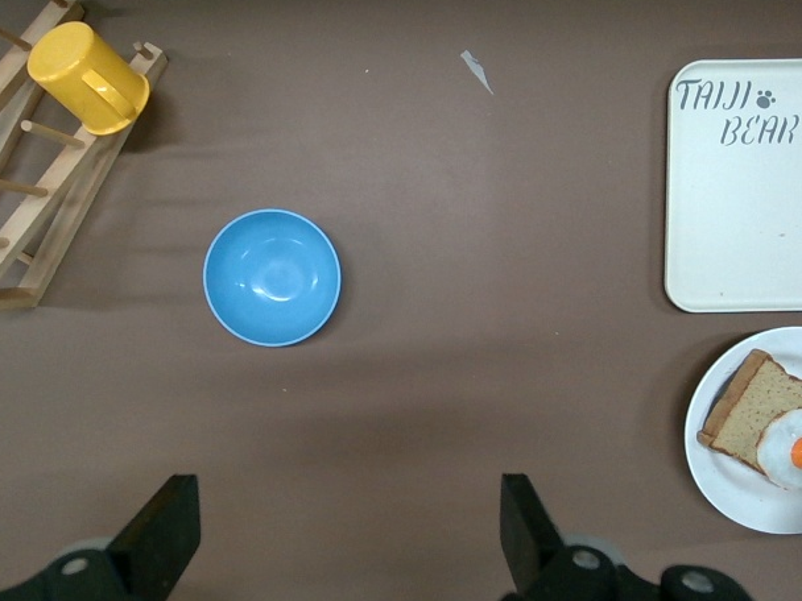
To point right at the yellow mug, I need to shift 239 mm to the left and 220 mm up.
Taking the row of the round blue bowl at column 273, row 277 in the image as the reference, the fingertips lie below it.
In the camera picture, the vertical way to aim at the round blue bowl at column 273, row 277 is up.
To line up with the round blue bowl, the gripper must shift left.
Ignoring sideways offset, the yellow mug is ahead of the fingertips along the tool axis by 281 mm.
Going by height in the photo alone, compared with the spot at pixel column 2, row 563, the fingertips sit higher.
